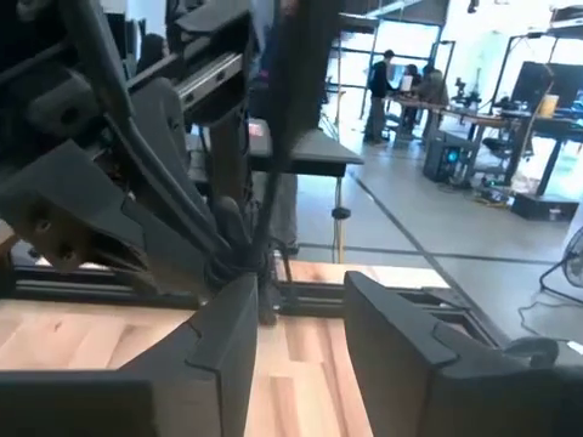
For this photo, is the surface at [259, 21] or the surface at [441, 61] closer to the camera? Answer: the surface at [259, 21]
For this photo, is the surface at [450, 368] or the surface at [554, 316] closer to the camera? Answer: the surface at [450, 368]
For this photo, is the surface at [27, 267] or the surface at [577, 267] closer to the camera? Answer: the surface at [27, 267]
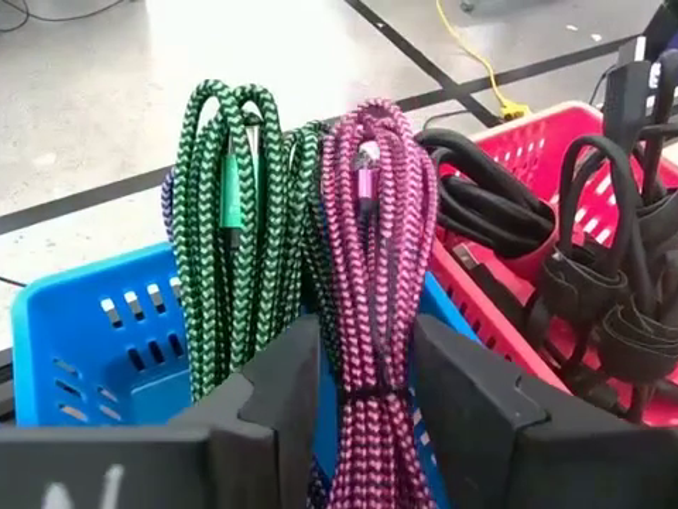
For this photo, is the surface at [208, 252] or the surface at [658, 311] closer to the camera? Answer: the surface at [208, 252]
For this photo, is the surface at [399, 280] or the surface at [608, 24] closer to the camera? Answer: the surface at [399, 280]
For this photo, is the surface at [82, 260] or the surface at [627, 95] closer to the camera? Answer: the surface at [627, 95]
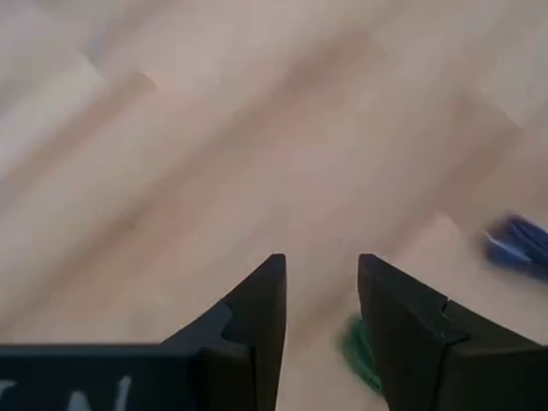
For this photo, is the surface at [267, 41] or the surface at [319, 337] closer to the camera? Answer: the surface at [319, 337]
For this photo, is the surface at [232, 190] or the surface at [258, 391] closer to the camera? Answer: the surface at [258, 391]
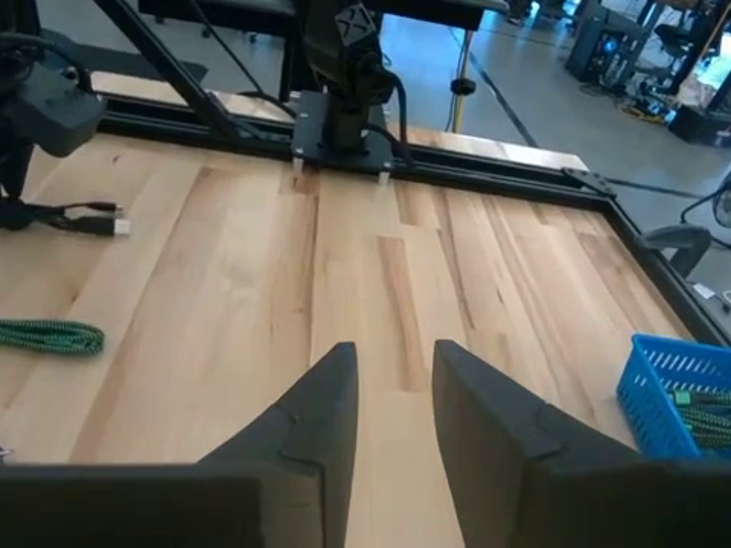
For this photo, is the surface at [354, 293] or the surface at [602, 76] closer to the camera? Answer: the surface at [354, 293]
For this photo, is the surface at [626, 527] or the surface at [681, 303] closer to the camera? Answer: the surface at [626, 527]
